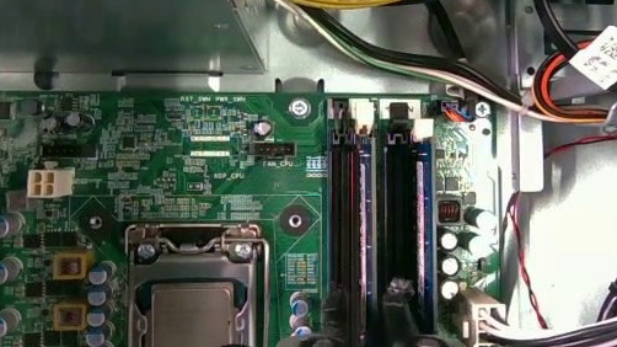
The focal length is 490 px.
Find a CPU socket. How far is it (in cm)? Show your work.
Location: (197, 277)
Edges: (130, 307), (268, 304)
Span in pixels = sqrt((268 - 130)**2 + (307 - 304)**2) = 138 px
Actual span ~ 5.0 cm
Distance = focal length * actual span / span in pixels = 490 * 5.0 / 138 = 17.8 cm
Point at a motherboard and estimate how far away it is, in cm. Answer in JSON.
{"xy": [132, 234], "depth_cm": 18.1}
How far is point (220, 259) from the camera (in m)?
0.181
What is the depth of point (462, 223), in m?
0.186
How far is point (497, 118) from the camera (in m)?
0.202
